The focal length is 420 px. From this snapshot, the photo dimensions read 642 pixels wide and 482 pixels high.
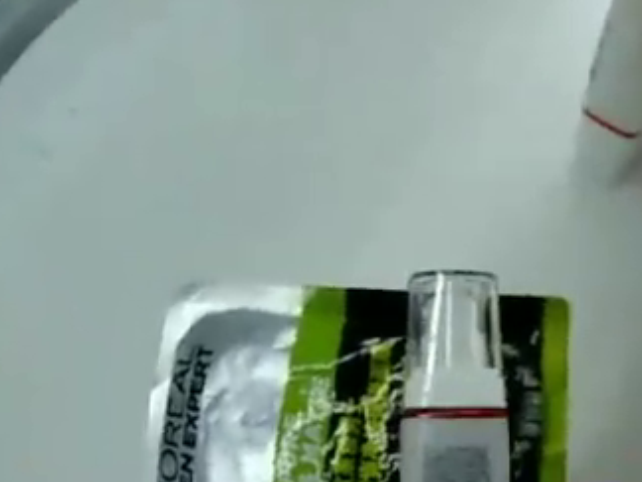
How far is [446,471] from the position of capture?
0.288 ft

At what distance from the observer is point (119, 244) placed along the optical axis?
20.9 cm

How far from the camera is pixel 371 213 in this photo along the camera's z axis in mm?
168

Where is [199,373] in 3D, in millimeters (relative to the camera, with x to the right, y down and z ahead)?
(-50, 49, 157)

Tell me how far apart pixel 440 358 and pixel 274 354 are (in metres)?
0.067

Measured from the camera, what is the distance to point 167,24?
0.338 m

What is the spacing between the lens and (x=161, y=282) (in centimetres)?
18.6

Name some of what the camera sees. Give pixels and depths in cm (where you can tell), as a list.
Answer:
- green-and-silver sachet (329,407): 13.3 cm
- small clear-capped bottle (452,465)
- table (260,90): 23.1 cm

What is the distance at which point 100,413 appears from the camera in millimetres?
166

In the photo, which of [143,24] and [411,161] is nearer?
[411,161]

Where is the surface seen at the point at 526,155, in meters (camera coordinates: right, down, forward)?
(0.084, -0.039, 0.161)

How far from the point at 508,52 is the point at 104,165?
0.825 ft

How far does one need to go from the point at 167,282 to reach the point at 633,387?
194 millimetres

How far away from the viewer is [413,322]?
12.0 cm

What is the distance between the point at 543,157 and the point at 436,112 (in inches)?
2.13

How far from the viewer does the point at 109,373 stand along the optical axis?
0.174m

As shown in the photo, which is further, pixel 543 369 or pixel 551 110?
pixel 551 110

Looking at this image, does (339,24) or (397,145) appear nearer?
(397,145)
